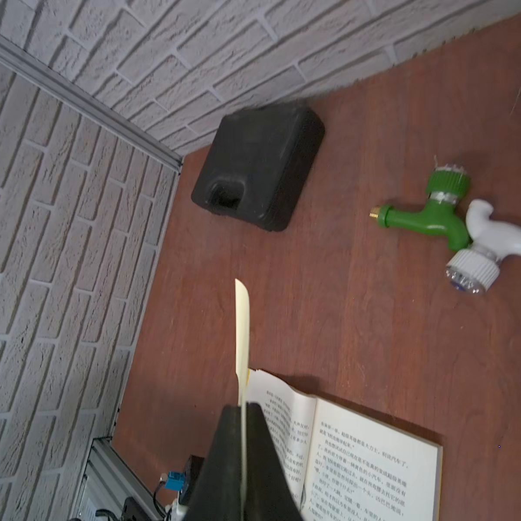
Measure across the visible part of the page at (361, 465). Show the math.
Actual size ≈ 13.6 cm
Endpoints: (309, 459), (437, 476)
Apparent size = √((437 - 309)² + (476 - 459)²) = 129 px
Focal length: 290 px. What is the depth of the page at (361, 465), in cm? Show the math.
Distance from the camera = focal length · actual size / apparent size = 290 · 13.6 / 129 = 30.6 cm
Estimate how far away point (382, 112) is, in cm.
43.8
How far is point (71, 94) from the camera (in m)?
0.699
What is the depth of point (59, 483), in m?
0.681
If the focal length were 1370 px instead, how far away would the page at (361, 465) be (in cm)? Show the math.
Distance from the camera = focal length · actual size / apparent size = 1370 · 13.6 / 129 = 144.4 cm
